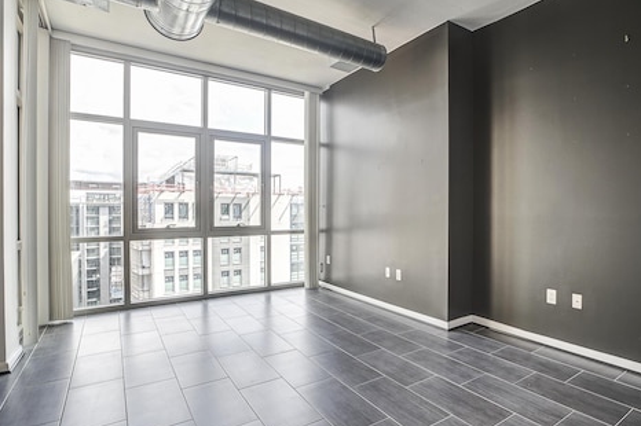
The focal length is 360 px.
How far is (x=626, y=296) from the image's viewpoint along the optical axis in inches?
91.9

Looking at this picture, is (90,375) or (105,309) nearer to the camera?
(90,375)

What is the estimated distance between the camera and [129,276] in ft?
14.7

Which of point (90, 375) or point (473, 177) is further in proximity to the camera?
point (473, 177)

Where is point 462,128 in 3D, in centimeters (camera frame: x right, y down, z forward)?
(146, -85, 347)

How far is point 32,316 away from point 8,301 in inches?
23.7

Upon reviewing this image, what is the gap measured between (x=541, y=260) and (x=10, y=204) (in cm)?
426

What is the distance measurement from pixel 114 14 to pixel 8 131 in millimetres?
1503

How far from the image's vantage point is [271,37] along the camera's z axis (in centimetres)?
306

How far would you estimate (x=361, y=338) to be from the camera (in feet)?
10.6

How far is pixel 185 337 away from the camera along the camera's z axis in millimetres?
3404

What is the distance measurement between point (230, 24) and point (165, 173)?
2398mm

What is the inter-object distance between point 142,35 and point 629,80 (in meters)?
4.52

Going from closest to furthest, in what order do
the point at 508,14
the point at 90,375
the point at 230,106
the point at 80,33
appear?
the point at 90,375, the point at 508,14, the point at 80,33, the point at 230,106

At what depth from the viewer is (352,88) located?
4.84 meters

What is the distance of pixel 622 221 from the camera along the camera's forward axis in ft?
7.78

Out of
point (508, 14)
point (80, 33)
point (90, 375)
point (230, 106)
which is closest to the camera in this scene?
point (90, 375)

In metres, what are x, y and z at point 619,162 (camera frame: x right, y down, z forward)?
(2.22, -0.37, 2.40)

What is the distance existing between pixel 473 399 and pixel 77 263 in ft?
13.9

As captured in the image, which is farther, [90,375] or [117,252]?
[117,252]

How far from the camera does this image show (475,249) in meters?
3.52

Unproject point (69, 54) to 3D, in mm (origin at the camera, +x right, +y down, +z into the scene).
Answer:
(-2547, -1634, 4080)

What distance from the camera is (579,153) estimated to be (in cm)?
264
